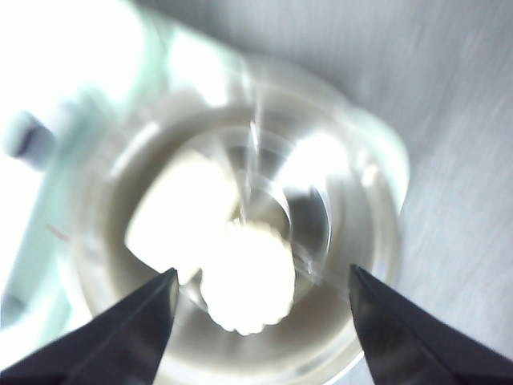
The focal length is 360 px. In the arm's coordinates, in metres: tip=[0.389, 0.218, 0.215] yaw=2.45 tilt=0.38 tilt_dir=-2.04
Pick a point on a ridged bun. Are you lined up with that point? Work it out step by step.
Ridged bun: at (246, 280)
Where the gripper would land: (274, 247)
Gap right in the picture ≈ -0.015 m
Gap up in the picture ≈ -0.018 m
Picture right, in the arm's axes = (cos(yaw), sin(yaw)) = (cos(2.45), sin(2.45)) = (-0.770, 0.638)
Picture up, in the arm's axes = (-sin(yaw), cos(yaw)) = (-0.638, -0.770)
Move = gap right × picture right + gap up × picture up = -0.015 × (-0.770, 0.638) + (-0.018) × (-0.638, -0.770) = (0.023, 0.004) m
New position = tip + move = (0.389, 0.218) + (0.023, 0.004) = (0.412, 0.222) m
Distance to move = √(0.023² + 0.004²) = 0.023 m
Lined up (within 0.02 m)? 0.023 ≥ 0.02, so no
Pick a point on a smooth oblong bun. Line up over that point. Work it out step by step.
Smooth oblong bun: at (180, 212)
Where the gripper would land: (274, 247)
Gap right in the picture ≈ -0.047 m
Gap up in the picture ≈ 0.019 m
Picture right, in the arm's axes = (cos(yaw), sin(yaw)) = (cos(2.45), sin(2.45)) = (-0.770, 0.638)
Picture up, in the arm's axes = (-sin(yaw), cos(yaw)) = (-0.638, -0.770)
Move = gap right × picture right + gap up × picture up = -0.047 × (-0.770, 0.638) + 0.019 × (-0.638, -0.770) = (0.024, -0.045) m
New position = tip + move = (0.389, 0.218) + (0.024, -0.045) = (0.413, 0.173) m
Distance to move = √(0.024² + (-0.045)²) = 0.051 m
Lined up to begin with (within 0.02 m)? 0.051 ≥ 0.02, so no
